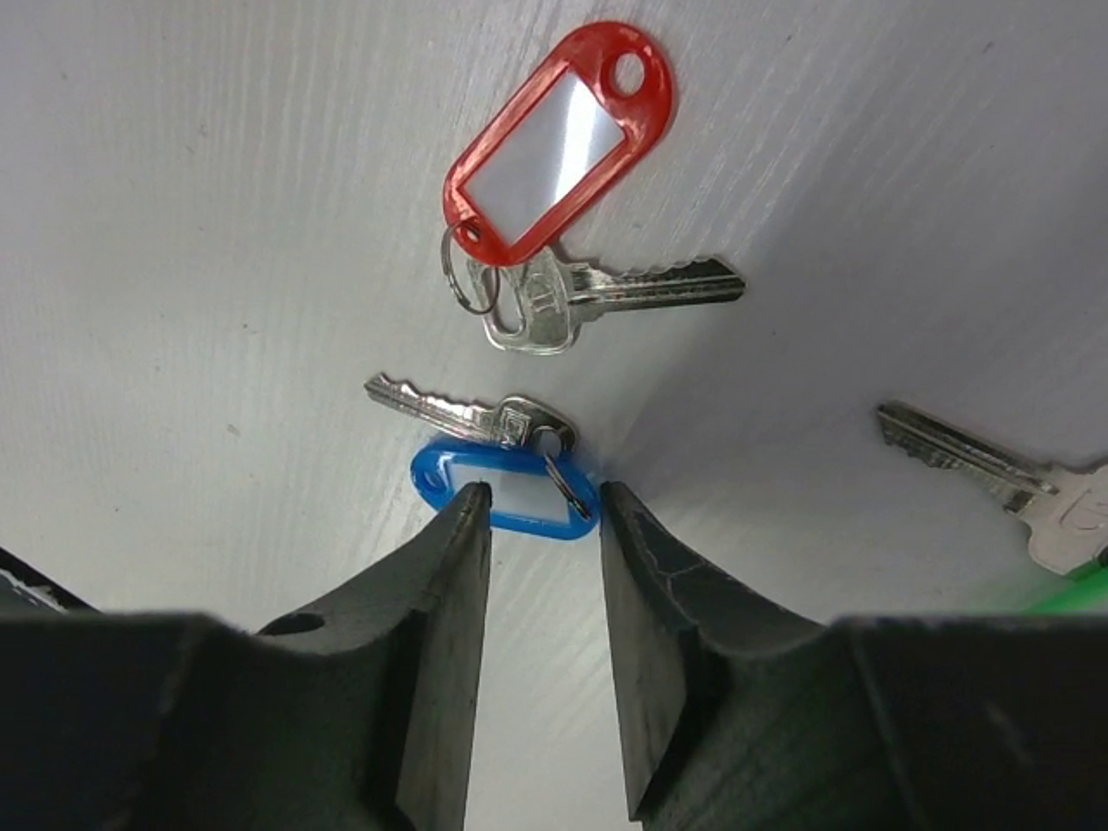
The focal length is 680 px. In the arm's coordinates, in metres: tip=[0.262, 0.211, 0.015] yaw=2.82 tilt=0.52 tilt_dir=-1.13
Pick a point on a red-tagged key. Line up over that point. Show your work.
Red-tagged key: pixel (575, 128)
Spot straight below the gripper: (552, 483)
Error right in the picture ~ 0.005 m
Error up in the picture ~ 0.074 m
Picture right, in the arm's axes = (cos(yaw), sin(yaw)) = (cos(2.82), sin(2.82)) = (-0.949, 0.316)
Picture up, in the arm's axes = (-sin(yaw), cos(yaw)) = (-0.316, -0.949)
Move = error right * picture right + error up * picture up = 0.005 * (-0.949, 0.316) + 0.074 * (-0.316, -0.949) = (-0.028, -0.069) m
Target = tip + move = (0.262, 0.211) + (-0.028, -0.069) = (0.234, 0.142) m
Distance to move = sqrt((-0.028)**2 + (-0.069)**2) = 0.074 m
Lined up already (within 0.02 m)? 0.074 >= 0.02, so no
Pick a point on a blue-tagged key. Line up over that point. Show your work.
Blue-tagged key: pixel (544, 497)
Spot straight below the gripper: (552, 483)
Error right in the picture ~ -0.003 m
Error up in the picture ~ -0.007 m
Picture right, in the arm's axes = (cos(yaw), sin(yaw)) = (cos(2.82), sin(2.82)) = (-0.949, 0.316)
Picture up, in the arm's axes = (-sin(yaw), cos(yaw)) = (-0.316, -0.949)
Move = error right * picture right + error up * picture up = -0.003 * (-0.949, 0.316) + (-0.007) * (-0.316, -0.949) = (0.005, 0.006) m
Target = tip + move = (0.262, 0.211) + (0.005, 0.006) = (0.267, 0.217) m
Distance to move = sqrt(0.005**2 + 0.006**2) = 0.008 m
Lined up already (within 0.02 m)? 0.008 < 0.02, so yes
